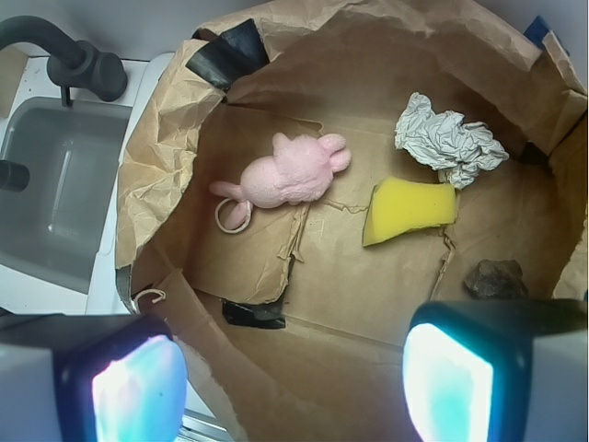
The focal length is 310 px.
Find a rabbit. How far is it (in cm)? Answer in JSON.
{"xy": [290, 172], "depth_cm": 20.0}
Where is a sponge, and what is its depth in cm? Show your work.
Pixel: (409, 210)
Opposite edges: (398, 178), (412, 231)
Apparent size = √((412 - 398)² + (231 - 178)²) = 55 px
Real size ≈ 3.7 cm
Depth = focal length × real size / apparent size = 310 × 3.7 / 55 = 20.9 cm
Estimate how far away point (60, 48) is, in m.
0.23
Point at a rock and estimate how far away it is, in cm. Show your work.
Pixel: (495, 278)
Opposite edges: (465, 279), (522, 279)
Apparent size = 522 - 465 = 57 px
Real size ≈ 3.6 cm
Depth = focal length × real size / apparent size = 310 × 3.6 / 57 = 19.6 cm
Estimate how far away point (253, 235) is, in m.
0.24
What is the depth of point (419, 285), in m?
0.22
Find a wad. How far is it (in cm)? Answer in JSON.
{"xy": [446, 140], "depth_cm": 18.0}
